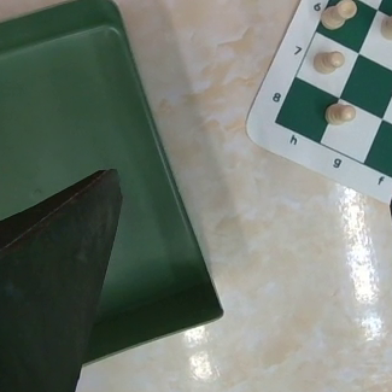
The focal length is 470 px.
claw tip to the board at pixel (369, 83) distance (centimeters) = 22.9
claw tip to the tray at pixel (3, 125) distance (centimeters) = 23.1
